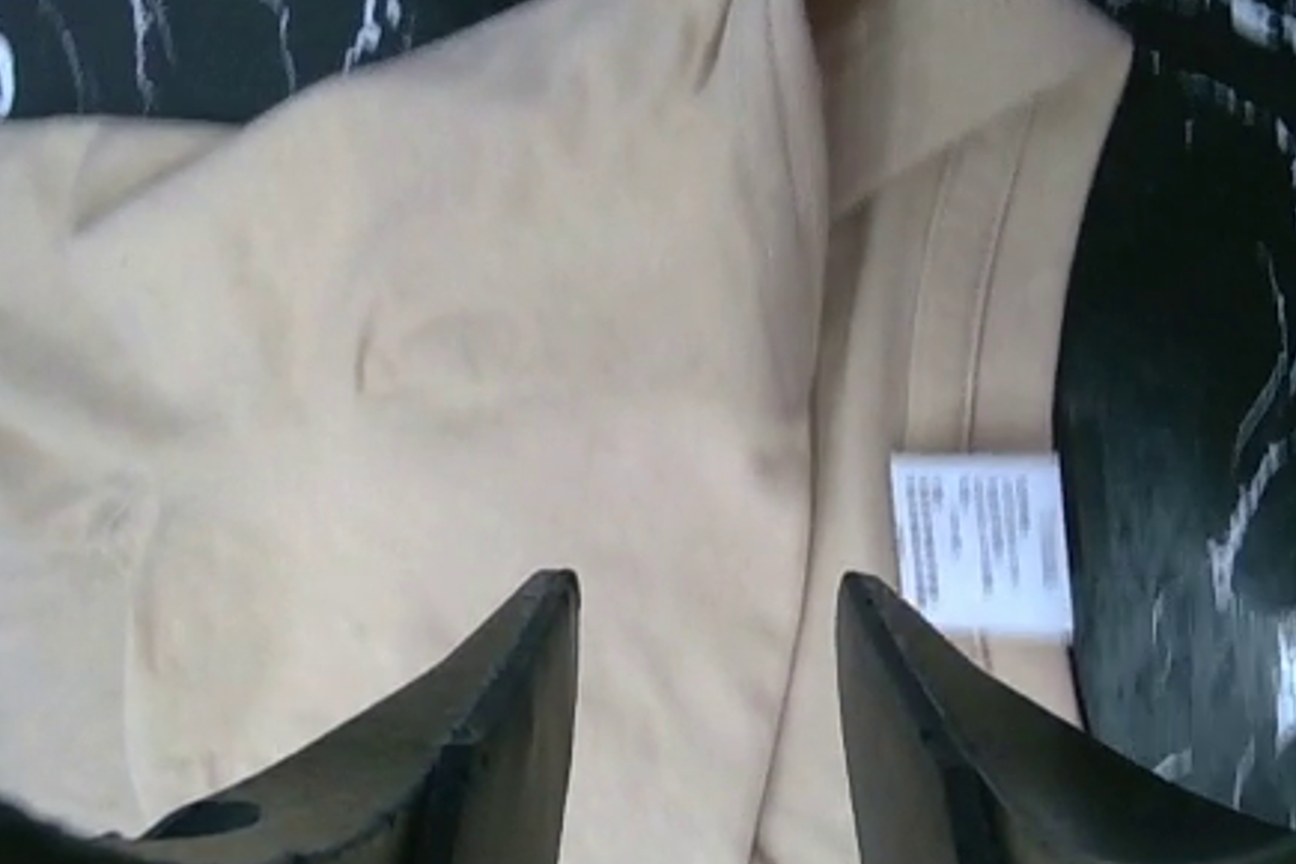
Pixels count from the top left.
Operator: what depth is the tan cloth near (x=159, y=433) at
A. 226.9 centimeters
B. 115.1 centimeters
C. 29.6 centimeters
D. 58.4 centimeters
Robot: C. 29.6 centimeters
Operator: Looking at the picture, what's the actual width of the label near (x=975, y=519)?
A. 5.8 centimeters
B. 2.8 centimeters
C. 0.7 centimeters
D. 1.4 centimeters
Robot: B. 2.8 centimeters
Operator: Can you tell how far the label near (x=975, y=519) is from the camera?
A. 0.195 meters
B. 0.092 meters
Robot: A. 0.195 meters
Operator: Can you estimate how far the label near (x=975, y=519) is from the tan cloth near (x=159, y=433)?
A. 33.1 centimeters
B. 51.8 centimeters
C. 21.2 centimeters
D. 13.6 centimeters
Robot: C. 21.2 centimeters
